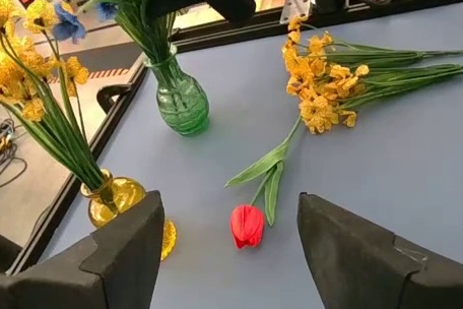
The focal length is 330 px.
If the red tulip at pixel (247, 217) is going to bump into the yellow vase at pixel (119, 193) by moving sideways, it has to move which way in the picture, left or right?
A) left
B) right
Answer:
A) left
If a robot mixed up left and right and fetched what it thought was the left one of the yellow vase at pixel (119, 193) and the red tulip at pixel (247, 217) in this image, which would it bring, the red tulip at pixel (247, 217) or the yellow vase at pixel (119, 193)?
A) the red tulip
B) the yellow vase
Answer:
A) the red tulip
